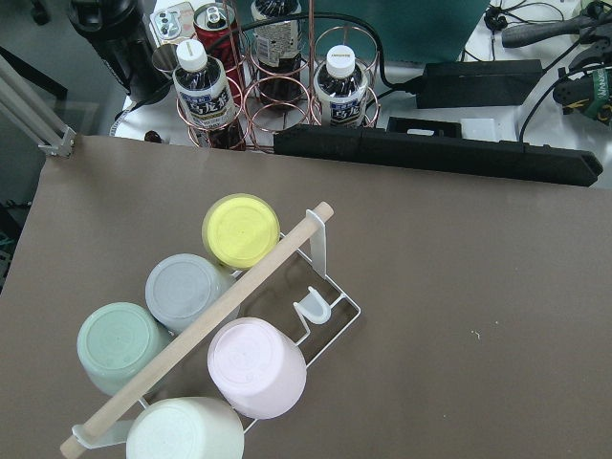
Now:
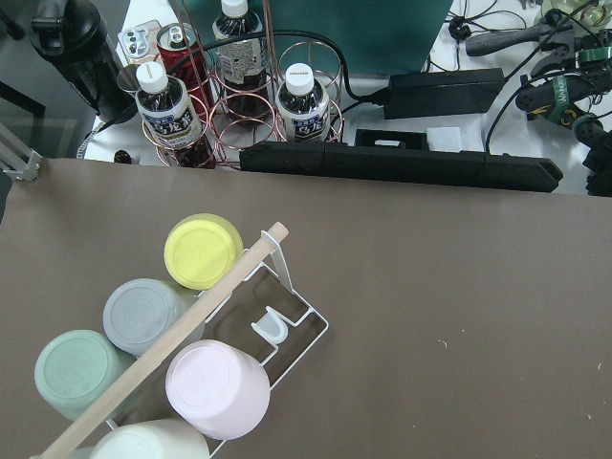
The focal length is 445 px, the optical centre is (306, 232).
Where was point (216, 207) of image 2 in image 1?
[249, 189]
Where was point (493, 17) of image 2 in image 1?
[530, 9]
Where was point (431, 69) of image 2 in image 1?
[466, 59]
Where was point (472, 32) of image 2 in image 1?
[509, 24]
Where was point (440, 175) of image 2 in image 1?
[477, 165]
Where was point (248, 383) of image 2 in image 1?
[289, 363]
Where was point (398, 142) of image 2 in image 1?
[432, 132]
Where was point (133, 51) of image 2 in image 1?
[165, 32]
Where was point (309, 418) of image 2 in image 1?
[339, 403]
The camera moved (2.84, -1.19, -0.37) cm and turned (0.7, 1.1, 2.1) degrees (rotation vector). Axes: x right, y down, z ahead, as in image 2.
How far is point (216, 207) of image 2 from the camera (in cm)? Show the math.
In image 1: (249, 189)
Lens distortion: small
Without the rotation = (249, 189) rotated by (-0.7, -1.1, -2.1) degrees = (239, 197)
Disparity in x = 239 - 216 = 23 px
Pixels from centre = 239 - 306 = -67 px
Depth = (focal length * move right - pixels from centre * move ahead) / disparity = (445 * 2.84 - (-67) * (-0.37)) / 23 = (1263.8 - 24.79) / 23 = 1239.01 / 23 = 53.9 cm
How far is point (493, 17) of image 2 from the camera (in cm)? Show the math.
In image 1: (530, 9)
Lens distortion: small
Without the rotation = (530, 9) rotated by (-0.7, -1.1, -2.1) degrees = (510, 10)
Disparity in x = 510 - 493 = 17 px
Pixels from centre = 510 - 306 = 204 px
Depth = (focal length * move right - pixels from centre * move ahead) / disparity = (445 * 2.84 - 204 * (-0.37)) / 17 = (1263.8 - (-75.48)) / 17 = 1339.28 / 17 = 78.8 cm
